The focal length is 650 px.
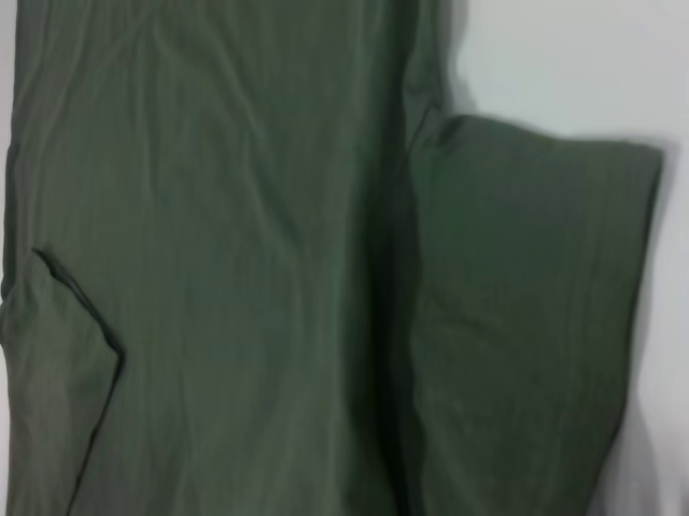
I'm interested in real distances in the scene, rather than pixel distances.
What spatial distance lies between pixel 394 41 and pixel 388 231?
7.9 centimetres

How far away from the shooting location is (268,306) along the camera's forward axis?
0.32 meters

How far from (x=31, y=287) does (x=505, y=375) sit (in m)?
0.44

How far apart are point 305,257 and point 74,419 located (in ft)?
0.83

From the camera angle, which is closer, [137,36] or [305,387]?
[305,387]

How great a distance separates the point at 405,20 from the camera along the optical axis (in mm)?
268

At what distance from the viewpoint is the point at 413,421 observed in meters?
0.25

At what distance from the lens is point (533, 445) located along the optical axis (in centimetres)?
21.5

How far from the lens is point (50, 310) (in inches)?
20.06

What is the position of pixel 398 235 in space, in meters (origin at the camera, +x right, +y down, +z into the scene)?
(0.020, -0.010, 0.265)

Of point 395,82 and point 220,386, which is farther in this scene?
point 220,386

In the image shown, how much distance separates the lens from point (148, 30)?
45.6 centimetres

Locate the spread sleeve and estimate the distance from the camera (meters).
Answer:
(528,323), 0.222 meters

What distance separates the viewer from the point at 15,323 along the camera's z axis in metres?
0.55

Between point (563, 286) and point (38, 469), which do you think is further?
point (38, 469)

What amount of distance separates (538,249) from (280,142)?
0.520 ft

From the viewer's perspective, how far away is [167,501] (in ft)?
1.20

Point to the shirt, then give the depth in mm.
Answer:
(237,237), 350 mm

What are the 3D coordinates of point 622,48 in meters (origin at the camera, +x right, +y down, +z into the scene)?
(0.087, -0.068, 0.212)
